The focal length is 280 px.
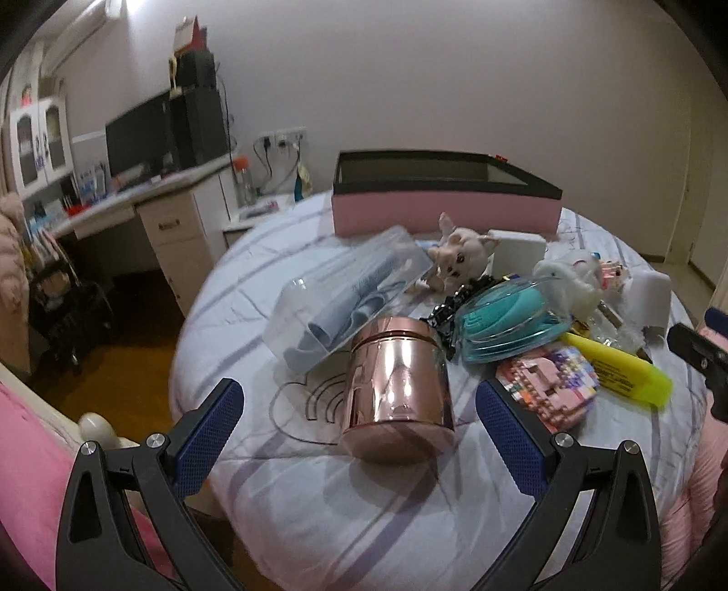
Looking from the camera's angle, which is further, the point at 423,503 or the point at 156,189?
the point at 156,189

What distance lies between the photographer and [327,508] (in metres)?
0.089

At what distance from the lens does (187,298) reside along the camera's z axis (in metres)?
1.130

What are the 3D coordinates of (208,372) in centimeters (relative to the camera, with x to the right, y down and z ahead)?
(-9.0, 4.4, 14.9)

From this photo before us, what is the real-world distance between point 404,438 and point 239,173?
139.8cm

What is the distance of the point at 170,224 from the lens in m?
0.901

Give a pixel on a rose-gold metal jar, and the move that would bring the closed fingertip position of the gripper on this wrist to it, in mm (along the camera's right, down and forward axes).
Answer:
(398,390), offset (15, -2, -35)

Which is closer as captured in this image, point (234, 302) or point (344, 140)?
point (234, 302)

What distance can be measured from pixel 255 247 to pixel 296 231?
0.051 m

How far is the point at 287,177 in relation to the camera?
1320 mm

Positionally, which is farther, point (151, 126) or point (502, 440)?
point (151, 126)

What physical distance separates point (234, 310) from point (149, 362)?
4.235 ft

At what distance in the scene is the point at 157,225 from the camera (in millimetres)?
894

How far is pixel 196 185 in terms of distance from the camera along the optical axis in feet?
2.848

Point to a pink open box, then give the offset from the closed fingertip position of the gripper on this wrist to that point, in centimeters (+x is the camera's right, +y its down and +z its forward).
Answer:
[446,200], offset (9.3, -13.6, 13.7)

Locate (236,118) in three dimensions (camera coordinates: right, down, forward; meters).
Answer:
(-0.611, -0.917, 1.116)

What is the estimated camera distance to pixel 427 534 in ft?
0.251

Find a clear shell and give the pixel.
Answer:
(509, 322)

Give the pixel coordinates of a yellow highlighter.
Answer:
(623, 375)

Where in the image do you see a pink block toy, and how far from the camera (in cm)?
(550,387), 10.4 cm

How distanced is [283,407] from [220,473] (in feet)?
0.158

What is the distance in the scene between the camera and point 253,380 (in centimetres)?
14.3
